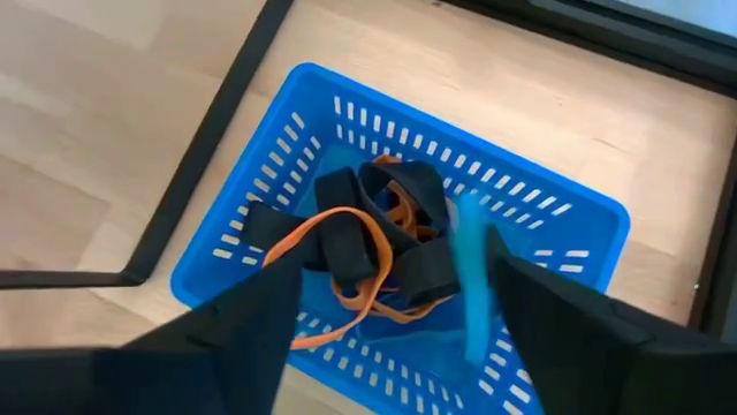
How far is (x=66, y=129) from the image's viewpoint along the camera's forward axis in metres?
0.224

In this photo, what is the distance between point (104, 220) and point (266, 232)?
116 mm

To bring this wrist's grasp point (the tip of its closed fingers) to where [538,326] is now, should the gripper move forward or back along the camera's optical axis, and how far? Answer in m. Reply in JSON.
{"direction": "back", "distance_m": 0.025}

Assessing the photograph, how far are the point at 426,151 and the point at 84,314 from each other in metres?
0.202

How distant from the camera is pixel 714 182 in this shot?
0.205 m

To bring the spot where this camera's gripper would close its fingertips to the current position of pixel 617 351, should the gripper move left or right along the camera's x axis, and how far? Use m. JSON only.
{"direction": "right", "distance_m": 0.031}

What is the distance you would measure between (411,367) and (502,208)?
91 mm

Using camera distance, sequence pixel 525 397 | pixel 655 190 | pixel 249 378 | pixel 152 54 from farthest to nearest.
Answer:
pixel 152 54, pixel 655 190, pixel 525 397, pixel 249 378

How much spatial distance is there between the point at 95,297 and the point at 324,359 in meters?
0.144

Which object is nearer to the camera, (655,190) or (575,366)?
(575,366)

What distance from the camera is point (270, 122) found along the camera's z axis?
0.159m

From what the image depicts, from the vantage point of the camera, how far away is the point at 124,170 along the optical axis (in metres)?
0.218

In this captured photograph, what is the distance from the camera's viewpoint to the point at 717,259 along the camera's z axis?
19.1 centimetres

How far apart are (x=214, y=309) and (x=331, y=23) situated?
210 millimetres

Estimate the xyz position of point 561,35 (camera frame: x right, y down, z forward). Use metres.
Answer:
(0.115, -0.101, 0.220)

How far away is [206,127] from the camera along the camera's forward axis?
0.722 ft

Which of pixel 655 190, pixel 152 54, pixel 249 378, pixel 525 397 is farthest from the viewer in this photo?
pixel 152 54

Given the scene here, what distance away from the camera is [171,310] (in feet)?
0.660

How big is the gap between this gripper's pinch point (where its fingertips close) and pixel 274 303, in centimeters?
4.2

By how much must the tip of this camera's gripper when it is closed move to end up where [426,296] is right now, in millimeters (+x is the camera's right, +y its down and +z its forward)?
(15, 20, 50)

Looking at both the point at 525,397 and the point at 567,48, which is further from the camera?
the point at 567,48

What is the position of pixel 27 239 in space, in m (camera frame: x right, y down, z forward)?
(-0.194, 0.019, 0.211)

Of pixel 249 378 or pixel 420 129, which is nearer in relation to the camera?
pixel 249 378

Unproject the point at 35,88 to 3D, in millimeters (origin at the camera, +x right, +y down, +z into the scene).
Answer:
(-206, -73, 230)

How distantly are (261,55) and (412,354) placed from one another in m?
0.192

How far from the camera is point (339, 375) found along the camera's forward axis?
140mm

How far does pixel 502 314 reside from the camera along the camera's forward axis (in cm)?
10.1
